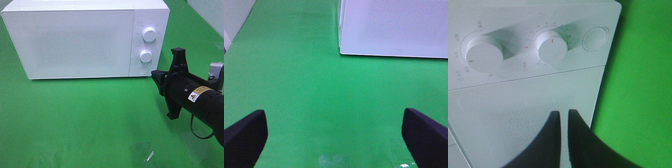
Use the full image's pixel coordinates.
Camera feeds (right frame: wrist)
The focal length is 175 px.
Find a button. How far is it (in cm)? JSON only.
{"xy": [594, 39], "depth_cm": 22.4}
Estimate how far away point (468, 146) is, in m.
0.275
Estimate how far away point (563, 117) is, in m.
0.310
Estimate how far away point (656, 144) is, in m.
0.197
